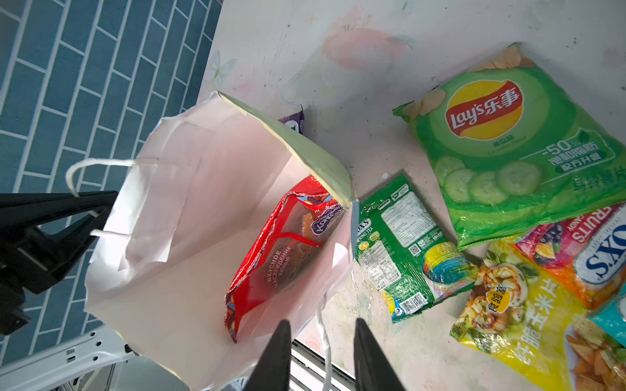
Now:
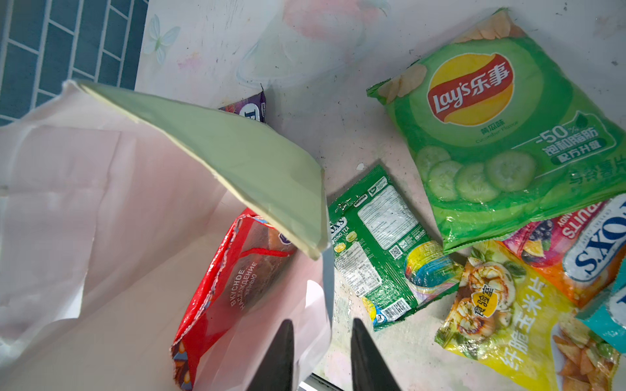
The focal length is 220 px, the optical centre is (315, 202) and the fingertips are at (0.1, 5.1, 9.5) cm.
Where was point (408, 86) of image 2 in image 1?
[428, 106]
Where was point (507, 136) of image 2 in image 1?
[517, 148]
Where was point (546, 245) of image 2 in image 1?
[557, 248]
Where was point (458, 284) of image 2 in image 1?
[473, 283]
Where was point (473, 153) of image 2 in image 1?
[485, 163]
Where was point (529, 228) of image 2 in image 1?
[540, 231]
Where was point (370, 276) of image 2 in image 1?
[390, 271]
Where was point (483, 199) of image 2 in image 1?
[493, 201]
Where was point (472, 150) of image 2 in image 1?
[484, 160]
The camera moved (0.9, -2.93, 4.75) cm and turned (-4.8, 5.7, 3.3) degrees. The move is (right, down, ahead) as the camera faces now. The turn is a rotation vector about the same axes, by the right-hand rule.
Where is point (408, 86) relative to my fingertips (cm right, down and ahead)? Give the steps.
In image 1: (428, 106)
Lens distortion: small
Corrected for the turn = (428, 106) rotated by (4.8, -5.7, -3.3) degrees = (399, 82)
Parallax in x = 399 - 408 = -9 px, too small to triangulate
Estimated depth ≈ 25.4 cm
Right of the camera ≈ 10.7 cm
Down from the camera ≈ -12.6 cm
Offset = (right, down, depth) - fingertips = (10.7, -12.6, 25.4) - (0.1, 5.1, 9.5) = (10.6, -17.7, 15.9) cm
Is that point where the fingertips would close? no
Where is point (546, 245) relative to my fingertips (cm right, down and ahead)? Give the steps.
In image 1: (557, 248)
Lens distortion: small
Corrected for the turn = (557, 248) rotated by (4.8, -5.7, -3.3) degrees = (513, 214)
Parallax in x = 513 - 546 = -33 px
Pixels from centre = 513 - 315 = 198 px
Depth = (focal length × move right - pixels from centre × move ahead) / parallax = (220 × 0.9 - 198 × 4.75) / (-33) = (198 - 940.5) / (-33) = -742.5 / (-33) = 22.5 cm
Right of the camera ≈ 23.8 cm
Down from the camera ≈ 4.1 cm
Offset = (right, down, depth) - fingertips = (23.8, 4.1, 22.5) - (0.1, 5.1, 9.5) = (23.7, -1.0, 13.0) cm
Is that point where the fingertips would close? no
